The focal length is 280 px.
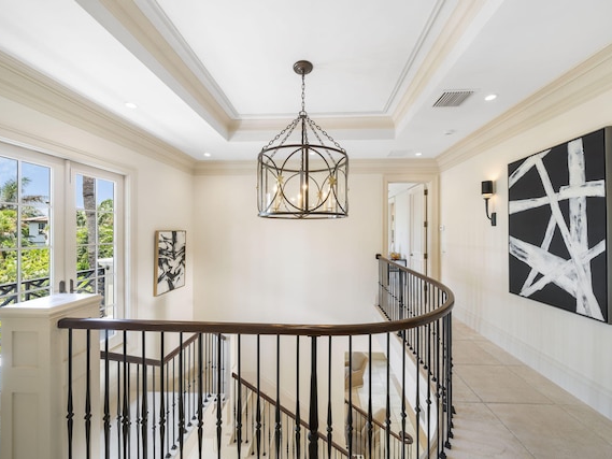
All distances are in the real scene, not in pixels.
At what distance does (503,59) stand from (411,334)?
2773 millimetres

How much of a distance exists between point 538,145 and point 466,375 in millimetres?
2261

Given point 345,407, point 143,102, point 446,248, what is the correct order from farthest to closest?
point 345,407 → point 446,248 → point 143,102

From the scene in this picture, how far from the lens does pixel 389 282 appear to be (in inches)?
180

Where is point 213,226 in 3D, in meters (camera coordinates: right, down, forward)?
(-1.68, -0.06, 5.10)

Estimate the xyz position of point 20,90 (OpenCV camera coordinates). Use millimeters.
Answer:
(-2184, -1065, 2176)

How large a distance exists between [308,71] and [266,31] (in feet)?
1.85

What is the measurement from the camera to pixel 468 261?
375 cm

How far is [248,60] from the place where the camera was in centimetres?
254

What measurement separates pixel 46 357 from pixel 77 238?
65.6 inches

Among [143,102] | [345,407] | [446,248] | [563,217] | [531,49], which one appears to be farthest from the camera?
[345,407]

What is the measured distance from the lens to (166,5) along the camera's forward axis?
6.38ft

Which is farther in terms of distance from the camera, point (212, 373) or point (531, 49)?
point (212, 373)

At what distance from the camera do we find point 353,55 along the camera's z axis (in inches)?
96.0

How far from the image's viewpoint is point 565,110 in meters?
2.30

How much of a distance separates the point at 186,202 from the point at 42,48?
306cm

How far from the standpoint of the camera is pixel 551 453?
5.60 ft

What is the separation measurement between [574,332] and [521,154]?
1716 millimetres

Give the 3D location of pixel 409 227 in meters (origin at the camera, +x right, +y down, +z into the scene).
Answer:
(2.44, -0.05, 6.51)

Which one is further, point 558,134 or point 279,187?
point 558,134

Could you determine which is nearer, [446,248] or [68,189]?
[68,189]

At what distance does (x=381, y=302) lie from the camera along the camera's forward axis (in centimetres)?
470

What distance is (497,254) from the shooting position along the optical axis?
3.14 m
